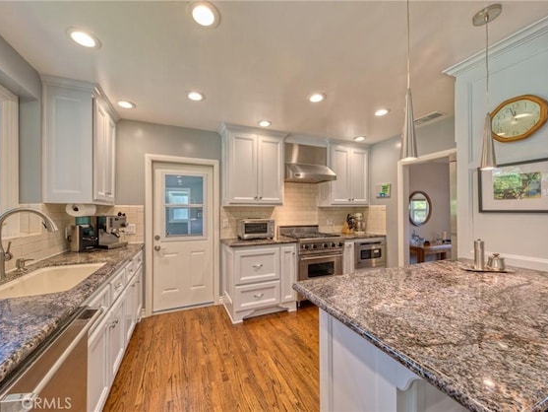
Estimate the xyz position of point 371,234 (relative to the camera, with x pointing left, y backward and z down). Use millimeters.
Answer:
(-1564, -3795, 455)

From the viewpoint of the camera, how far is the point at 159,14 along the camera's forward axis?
1.27 metres

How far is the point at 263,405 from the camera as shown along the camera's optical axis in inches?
61.7

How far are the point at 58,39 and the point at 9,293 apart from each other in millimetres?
1592

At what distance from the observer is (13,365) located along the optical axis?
641 millimetres

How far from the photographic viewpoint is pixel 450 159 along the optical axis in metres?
2.72

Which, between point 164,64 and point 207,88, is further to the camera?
point 207,88

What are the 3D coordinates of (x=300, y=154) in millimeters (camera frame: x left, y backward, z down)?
(-388, -3464, -772)

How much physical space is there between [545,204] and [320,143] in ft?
8.40

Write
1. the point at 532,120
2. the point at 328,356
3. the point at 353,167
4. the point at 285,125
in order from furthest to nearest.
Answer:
the point at 353,167 > the point at 285,125 > the point at 532,120 > the point at 328,356

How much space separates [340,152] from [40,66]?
3536 mm

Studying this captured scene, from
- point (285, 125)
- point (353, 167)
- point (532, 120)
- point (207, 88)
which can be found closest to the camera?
point (532, 120)

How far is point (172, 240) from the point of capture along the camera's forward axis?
2.95 m

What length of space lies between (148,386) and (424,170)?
230 inches

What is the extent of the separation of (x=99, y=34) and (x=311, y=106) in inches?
72.7

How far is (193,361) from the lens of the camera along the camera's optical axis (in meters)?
1.98

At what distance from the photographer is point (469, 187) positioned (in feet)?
5.93

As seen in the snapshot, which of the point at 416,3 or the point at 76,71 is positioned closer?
the point at 416,3

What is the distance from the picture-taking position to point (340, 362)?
107 centimetres

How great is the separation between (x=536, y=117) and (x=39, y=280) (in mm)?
3382

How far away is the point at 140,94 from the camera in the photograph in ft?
6.97

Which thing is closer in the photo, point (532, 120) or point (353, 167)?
point (532, 120)

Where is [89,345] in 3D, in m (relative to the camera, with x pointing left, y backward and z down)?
(0.96, -1.15, 0.72)
